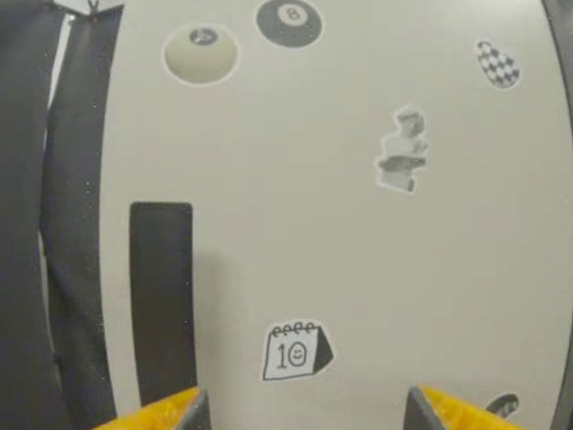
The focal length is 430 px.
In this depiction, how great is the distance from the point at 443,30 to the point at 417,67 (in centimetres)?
5.1

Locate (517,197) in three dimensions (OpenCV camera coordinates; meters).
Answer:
(0.173, -0.018, 0.291)

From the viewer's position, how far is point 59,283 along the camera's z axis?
1.034 meters

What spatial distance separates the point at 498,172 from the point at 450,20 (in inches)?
5.57

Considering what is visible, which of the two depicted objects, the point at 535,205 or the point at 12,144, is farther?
the point at 12,144

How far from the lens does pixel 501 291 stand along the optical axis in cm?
28.4

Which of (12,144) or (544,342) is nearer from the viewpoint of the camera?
(544,342)

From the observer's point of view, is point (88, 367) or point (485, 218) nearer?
point (485, 218)

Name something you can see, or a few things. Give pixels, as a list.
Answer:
- tall pale shoe cabinet door (350, 249)

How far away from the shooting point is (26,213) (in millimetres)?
984

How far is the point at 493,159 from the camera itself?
0.287 metres

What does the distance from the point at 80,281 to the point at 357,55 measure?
39.71 inches

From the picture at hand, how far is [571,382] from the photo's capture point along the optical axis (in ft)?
0.966

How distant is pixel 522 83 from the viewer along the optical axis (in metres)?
0.299

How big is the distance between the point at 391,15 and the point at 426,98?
3.04 inches

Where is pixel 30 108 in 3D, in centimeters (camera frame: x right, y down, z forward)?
(-71.1, -35.3, 101.5)

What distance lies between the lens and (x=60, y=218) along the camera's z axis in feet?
3.454

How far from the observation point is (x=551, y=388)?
29.5 centimetres
